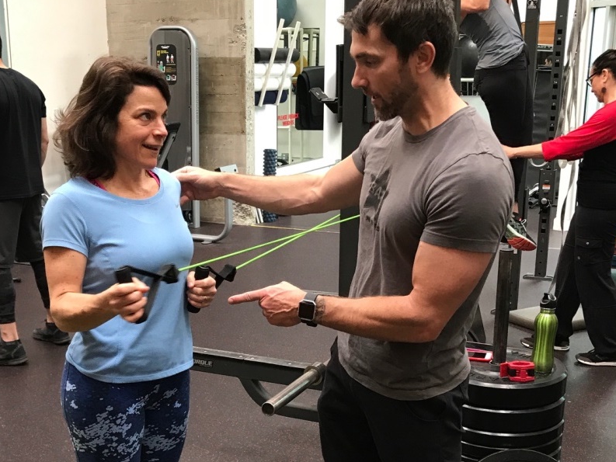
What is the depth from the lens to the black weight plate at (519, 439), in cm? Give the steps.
Opposite edges: (462, 440), (562, 433)
Actual size across the view ~ 32.5 cm
Size in the image = sqrt((562 - 462)**2 + (440 - 433)**2) = 100 px
Focal length ~ 840 px
Depth = focal length * actual size / size in the image = 840 * 32.5 / 100 = 273.0 cm
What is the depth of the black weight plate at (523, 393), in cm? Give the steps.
Opposite edges: (467, 390), (566, 387)
Actual size across the view ~ 31.3 cm
Size in the image = sqrt((566 - 467)**2 + (390 - 387)**2) = 99 px
Depth = focal length * actual size / size in the image = 840 * 31.3 / 99 = 265.6 cm
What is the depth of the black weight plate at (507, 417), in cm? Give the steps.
Opposite edges: (462, 421), (563, 414)
Actual size across the view ~ 32.7 cm
Size in the image = sqrt((563 - 462)**2 + (421 - 414)**2) = 101 px
Depth = focal length * actual size / size in the image = 840 * 32.7 / 101 = 272.0 cm
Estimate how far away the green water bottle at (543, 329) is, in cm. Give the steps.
Opposite edges: (548, 293), (541, 375)
Actual size across the view ~ 26.7 cm
Size in the image = sqrt((548 - 541)**2 + (375 - 293)**2) = 82 px
Depth = focal length * actual size / size in the image = 840 * 26.7 / 82 = 273.5 cm
